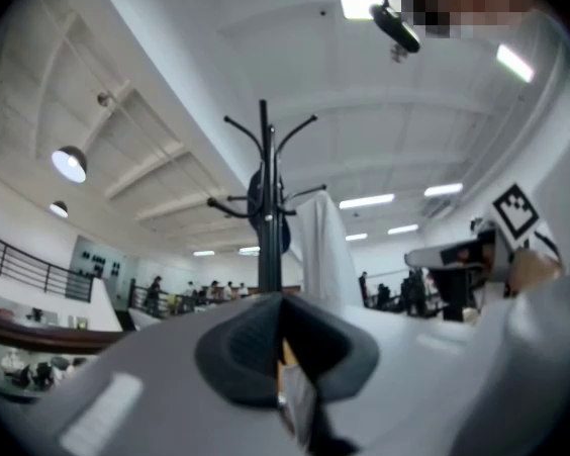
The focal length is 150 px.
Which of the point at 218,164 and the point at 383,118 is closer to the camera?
the point at 218,164

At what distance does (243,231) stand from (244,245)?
840mm

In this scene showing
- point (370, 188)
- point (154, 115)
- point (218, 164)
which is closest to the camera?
point (218, 164)

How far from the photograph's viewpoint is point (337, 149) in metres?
2.848

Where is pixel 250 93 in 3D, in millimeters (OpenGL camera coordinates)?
(-504, 1979, -1740)

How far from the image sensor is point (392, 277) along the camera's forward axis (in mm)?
5082

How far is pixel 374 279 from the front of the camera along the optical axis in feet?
17.245

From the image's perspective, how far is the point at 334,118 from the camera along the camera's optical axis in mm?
2238

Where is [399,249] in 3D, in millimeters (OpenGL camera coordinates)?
(4674, -915, -5409)

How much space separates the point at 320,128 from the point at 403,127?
175.2cm

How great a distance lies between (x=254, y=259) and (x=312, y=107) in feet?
18.475

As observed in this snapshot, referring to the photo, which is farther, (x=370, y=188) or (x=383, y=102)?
(x=370, y=188)

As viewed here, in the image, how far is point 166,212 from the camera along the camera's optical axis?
13.363ft

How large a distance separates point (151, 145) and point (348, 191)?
495.3 centimetres

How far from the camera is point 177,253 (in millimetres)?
5775

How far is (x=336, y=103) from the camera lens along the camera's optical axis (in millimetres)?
1929

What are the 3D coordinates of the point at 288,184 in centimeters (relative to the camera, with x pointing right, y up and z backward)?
(9.1, 108.4, -369.0)

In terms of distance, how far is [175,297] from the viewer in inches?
139.93

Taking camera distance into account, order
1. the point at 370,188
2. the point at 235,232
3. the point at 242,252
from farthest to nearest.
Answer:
the point at 242,252 > the point at 235,232 > the point at 370,188

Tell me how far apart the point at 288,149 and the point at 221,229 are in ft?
11.674

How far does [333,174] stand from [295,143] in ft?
3.737

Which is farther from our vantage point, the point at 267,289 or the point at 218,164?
the point at 218,164

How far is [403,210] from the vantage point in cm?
496.8
